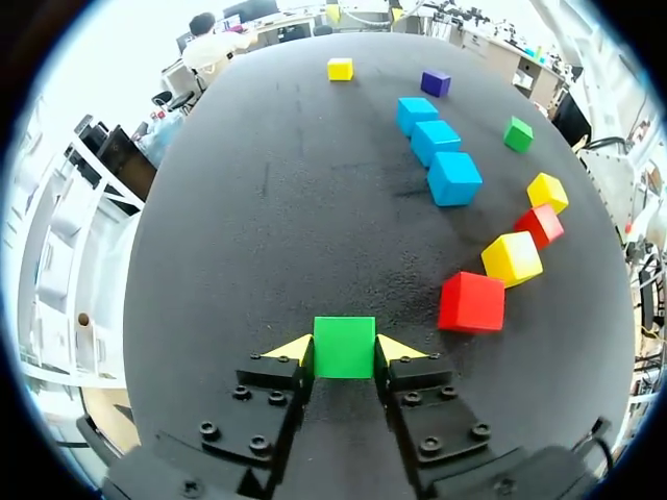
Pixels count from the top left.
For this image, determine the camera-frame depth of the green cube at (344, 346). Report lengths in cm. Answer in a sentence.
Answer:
The green cube at (344, 346) sits 10.0 centimetres from the camera.
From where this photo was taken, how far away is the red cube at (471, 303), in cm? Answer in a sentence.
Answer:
Measured from the camera, the red cube at (471, 303) is 9.9 centimetres away.
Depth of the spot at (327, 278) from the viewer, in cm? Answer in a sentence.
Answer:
From the viewpoint of this photo, the spot at (327, 278) is 13.9 centimetres away.
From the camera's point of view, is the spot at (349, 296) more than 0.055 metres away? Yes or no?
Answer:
yes
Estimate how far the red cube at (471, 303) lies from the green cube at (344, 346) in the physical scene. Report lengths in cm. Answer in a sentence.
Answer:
The actual distance between the green cube at (344, 346) and the red cube at (471, 303) is close to 6.9 centimetres.
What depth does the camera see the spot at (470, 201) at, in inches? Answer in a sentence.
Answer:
From the viewpoint of this photo, the spot at (470, 201) is 5.8 inches away.
